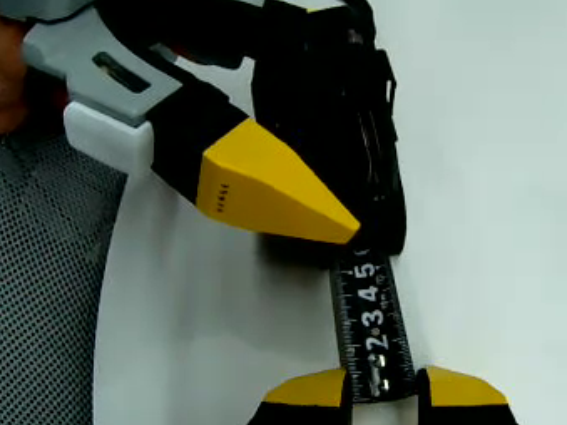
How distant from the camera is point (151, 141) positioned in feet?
0.356

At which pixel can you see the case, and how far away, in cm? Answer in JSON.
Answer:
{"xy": [348, 128], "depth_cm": 12.2}

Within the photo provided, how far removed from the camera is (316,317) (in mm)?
147

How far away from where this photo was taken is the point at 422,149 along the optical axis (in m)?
0.170

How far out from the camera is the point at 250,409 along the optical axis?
0.447 ft

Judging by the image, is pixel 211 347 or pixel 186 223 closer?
pixel 211 347

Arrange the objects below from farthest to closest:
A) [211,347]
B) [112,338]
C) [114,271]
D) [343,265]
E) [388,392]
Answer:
[114,271] > [112,338] > [211,347] > [343,265] > [388,392]

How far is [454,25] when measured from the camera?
215 mm

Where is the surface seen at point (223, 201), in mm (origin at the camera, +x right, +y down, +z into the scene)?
(-20, -3, 115)

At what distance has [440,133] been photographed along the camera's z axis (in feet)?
0.563

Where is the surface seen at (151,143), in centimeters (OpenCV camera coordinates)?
(-4.4, -2.1, 10.9)

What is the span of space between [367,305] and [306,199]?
0.041 metres

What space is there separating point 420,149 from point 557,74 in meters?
0.117

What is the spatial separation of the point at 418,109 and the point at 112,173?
224 millimetres

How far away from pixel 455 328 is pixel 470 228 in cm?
4.7

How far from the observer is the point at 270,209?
11.3cm

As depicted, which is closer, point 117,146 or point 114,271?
point 117,146

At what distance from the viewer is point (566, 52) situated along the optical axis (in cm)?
17.1
